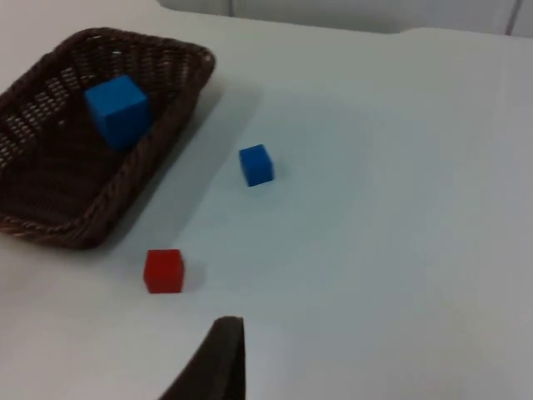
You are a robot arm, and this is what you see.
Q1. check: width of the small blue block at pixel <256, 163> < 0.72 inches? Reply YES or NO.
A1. NO.

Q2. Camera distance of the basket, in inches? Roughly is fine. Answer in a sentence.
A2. In this image, the depth of the basket is roughly 24 inches.

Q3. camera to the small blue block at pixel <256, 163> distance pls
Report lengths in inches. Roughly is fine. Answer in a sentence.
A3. Seen from the camera, the small blue block at pixel <256, 163> lies at a depth of 21 inches.

